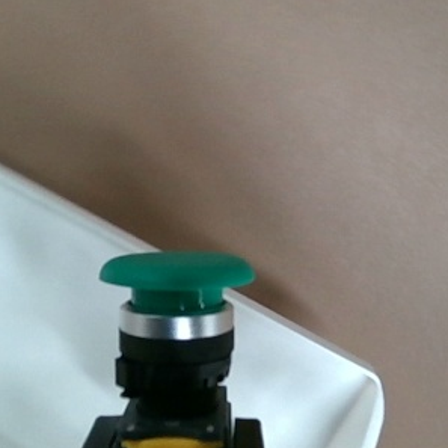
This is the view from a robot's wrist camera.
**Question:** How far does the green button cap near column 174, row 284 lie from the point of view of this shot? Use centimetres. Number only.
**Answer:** 13.4

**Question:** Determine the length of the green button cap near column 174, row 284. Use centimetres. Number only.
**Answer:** 3.4

